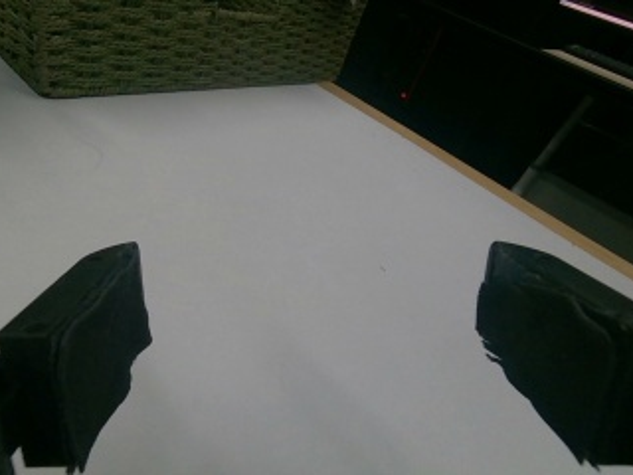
Q: Answer this for the image: the spot at pixel 36,212 closer to the camera than the spot at pixel 256,163? (yes/no)
A: Yes.
Q: Answer this for the image: the spot at pixel 533,262 closer to the camera than the spot at pixel 303,331? (yes/no)
A: Yes.
Q: Answer this for the image: the spot at pixel 14,159 closer to the camera than the spot at pixel 527,337? (yes/no)
A: No.
Q: Less than 30 centimetres between the lens and the spot at pixel 382,335? (yes/no)
A: Yes.
